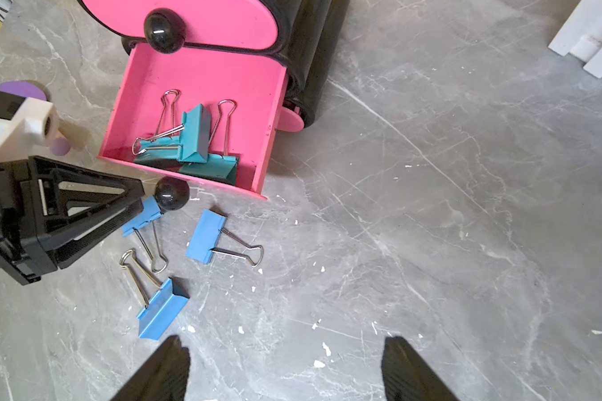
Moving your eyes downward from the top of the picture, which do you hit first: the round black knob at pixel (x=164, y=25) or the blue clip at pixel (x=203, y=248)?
The round black knob.
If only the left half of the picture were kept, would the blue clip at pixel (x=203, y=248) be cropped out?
No.
